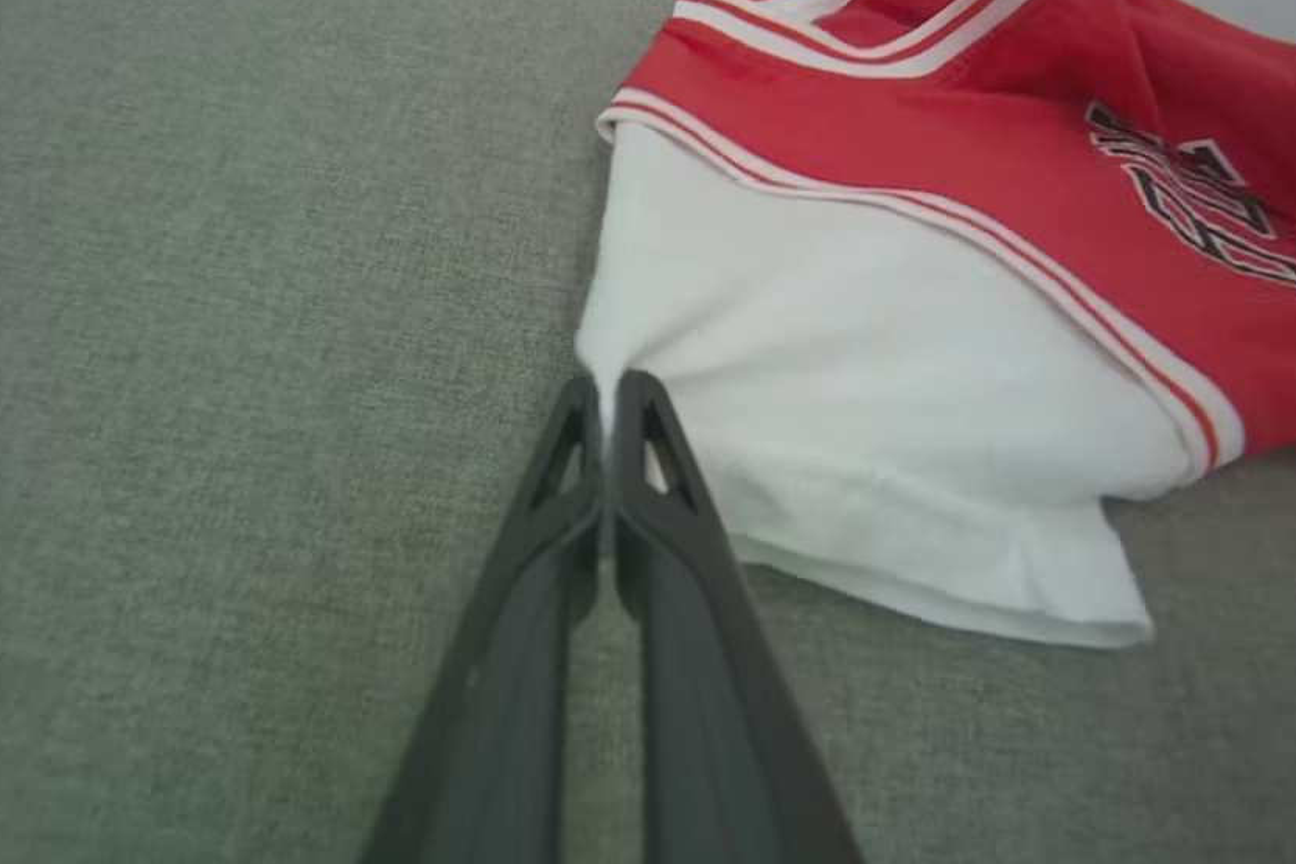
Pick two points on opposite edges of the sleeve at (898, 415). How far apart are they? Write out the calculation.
Physical size ≈ 11.1 cm
Endpoints: (587, 300), (1120, 498)
Size in pixels = √((1120 - 587)² + (498 - 300)²) = 569 px
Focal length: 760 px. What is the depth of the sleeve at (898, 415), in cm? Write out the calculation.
Distance from the camera = focal length × physical size / size in pixels = 760 × 11.1 / 569 = 14.8 cm
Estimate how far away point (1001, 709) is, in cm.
11.7
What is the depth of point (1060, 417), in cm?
14.3
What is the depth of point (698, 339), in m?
0.142
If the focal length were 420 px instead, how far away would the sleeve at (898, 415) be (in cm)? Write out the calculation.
Distance from the camera = focal length × physical size / size in pixels = 420 × 11.1 / 569 = 8.2 cm
